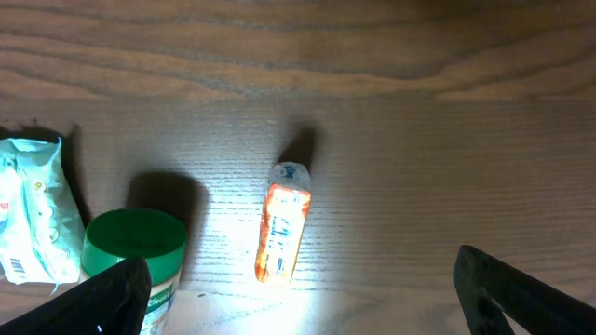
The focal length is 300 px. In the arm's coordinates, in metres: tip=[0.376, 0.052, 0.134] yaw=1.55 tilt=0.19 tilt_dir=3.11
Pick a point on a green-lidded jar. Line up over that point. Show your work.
Green-lidded jar: pixel (127, 233)
Where the gripper would land: (295, 185)
Error right in the picture ≈ -0.116 m
Error up in the picture ≈ -0.038 m
Picture right, in the arm's axes = (cos(yaw), sin(yaw)) = (cos(1.55), sin(1.55)) = (0.021, 1.000)
Picture up, in the arm's axes = (-sin(yaw), cos(yaw)) = (-1.000, 0.021)
Move = error right × picture right + error up × picture up = -0.116 × (0.021, 1.000) + (-0.038) × (-1.000, 0.021) = (0.036, -0.117) m
New position = tip + move = (0.376, 0.052) + (0.036, -0.117) = (0.412, -0.065) m
Length of the move = √(0.036² + (-0.117)²) = 0.122 m
Lined up already (within 0.02 m)? 0.122 ≥ 0.02, so no
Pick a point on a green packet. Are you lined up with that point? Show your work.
Green packet: pixel (42, 232)
Where the gripper would land: (295, 185)
Error right in the picture ≈ -0.186 m
Error up in the picture ≈ -0.044 m
Picture right, in the arm's axes = (cos(yaw), sin(yaw)) = (cos(1.55), sin(1.55)) = (0.021, 1.000)
Picture up, in the arm's axes = (-sin(yaw), cos(yaw)) = (-1.000, 0.021)
Move = error right × picture right + error up × picture up = -0.186 × (0.021, 1.000) + (-0.044) × (-1.000, 0.021) = (0.040, -0.187) m
New position = tip + move = (0.376, 0.052) + (0.040, -0.187) = (0.416, -0.135) m
Length of the move = √(0.040² + (-0.187)²) = 0.191 m
Lined up (within 0.02 m)? 0.191 ≥ 0.02, so no
